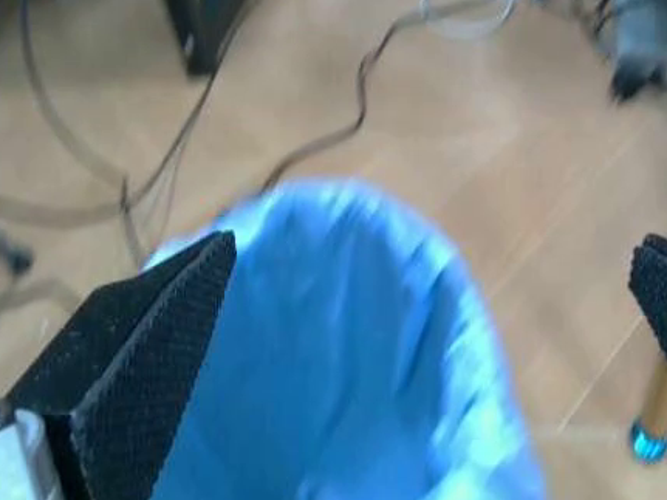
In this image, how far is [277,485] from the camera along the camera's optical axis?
46.1 cm

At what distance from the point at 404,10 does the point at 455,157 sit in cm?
42.7

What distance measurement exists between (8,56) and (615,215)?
1.444 m

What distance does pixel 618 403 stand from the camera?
0.458 m

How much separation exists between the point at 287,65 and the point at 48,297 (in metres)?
0.517

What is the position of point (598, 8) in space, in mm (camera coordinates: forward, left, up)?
(880, -498, 340)

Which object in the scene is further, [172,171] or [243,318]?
[172,171]

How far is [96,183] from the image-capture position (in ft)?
2.999

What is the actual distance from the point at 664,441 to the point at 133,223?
2.428ft

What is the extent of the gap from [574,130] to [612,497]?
42.9cm

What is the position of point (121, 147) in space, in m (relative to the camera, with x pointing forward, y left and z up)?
(0.970, 0.381, 0.141)

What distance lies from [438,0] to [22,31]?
1135mm

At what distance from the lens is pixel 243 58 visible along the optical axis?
3.551 feet

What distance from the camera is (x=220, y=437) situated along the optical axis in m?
0.403

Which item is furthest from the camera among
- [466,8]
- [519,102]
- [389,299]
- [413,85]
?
[466,8]

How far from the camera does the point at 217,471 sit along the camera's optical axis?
40.8 centimetres

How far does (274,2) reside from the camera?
122.1 centimetres

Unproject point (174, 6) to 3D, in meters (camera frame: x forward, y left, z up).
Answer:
(0.988, 0.295, 0.346)

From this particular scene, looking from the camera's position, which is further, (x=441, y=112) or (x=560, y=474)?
(x=441, y=112)

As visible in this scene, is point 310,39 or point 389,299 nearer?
point 389,299

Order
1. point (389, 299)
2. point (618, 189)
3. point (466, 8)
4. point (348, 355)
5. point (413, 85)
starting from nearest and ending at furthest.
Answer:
point (389, 299)
point (348, 355)
point (618, 189)
point (413, 85)
point (466, 8)

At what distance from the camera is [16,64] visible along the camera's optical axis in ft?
4.367

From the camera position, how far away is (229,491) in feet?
1.383
